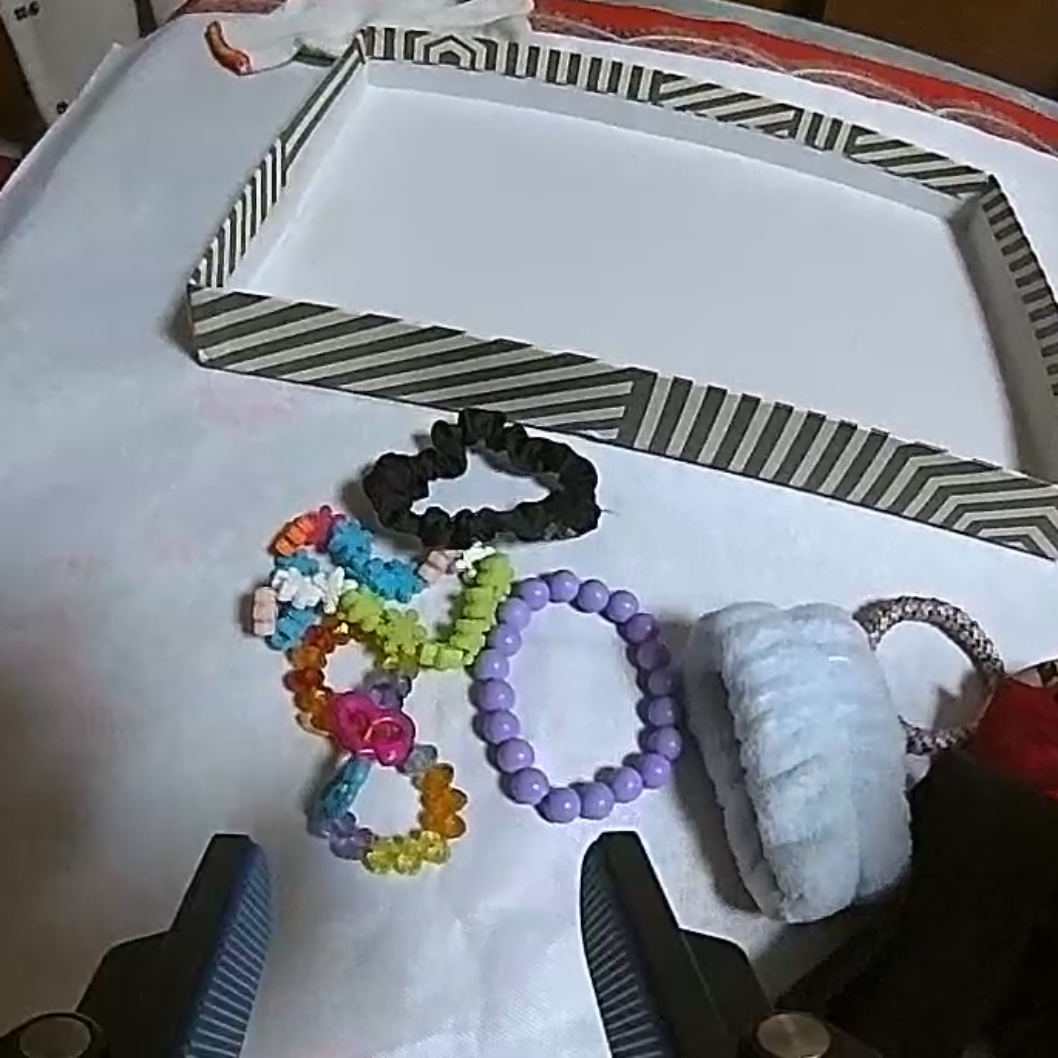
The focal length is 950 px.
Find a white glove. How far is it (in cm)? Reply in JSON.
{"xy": [414, 0], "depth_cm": 48.9}
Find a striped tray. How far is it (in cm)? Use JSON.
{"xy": [680, 417], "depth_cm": 28.9}
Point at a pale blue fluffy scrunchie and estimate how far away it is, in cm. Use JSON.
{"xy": [793, 711], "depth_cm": 22.0}
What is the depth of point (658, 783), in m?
0.24
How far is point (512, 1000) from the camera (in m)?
0.22
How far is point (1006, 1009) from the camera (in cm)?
20.2
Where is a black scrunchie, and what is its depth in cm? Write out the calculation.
Pixel: (397, 481)
Edge pixels: (362, 486), (594, 469)
Apparent size = sqrt((594 - 362)^2 + (486 - 469)^2) = 233 px
Real size ≈ 7.2 cm
Depth = focal length * real size / apparent size = 950 * 7.2 / 233 = 29.4 cm
